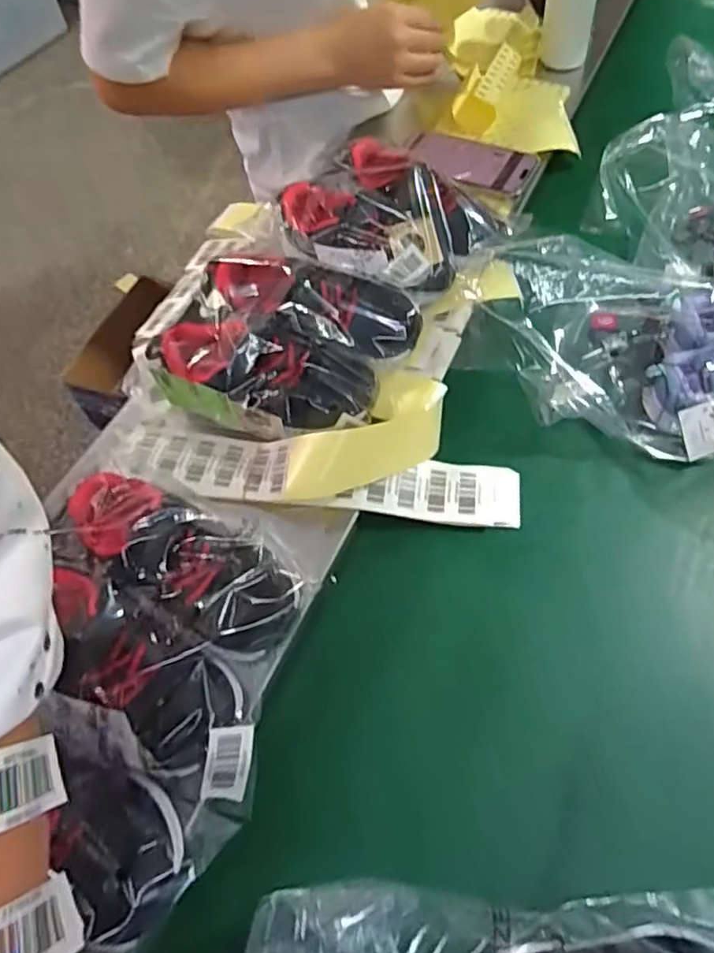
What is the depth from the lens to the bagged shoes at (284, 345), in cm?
51.8
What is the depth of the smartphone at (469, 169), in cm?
68.9
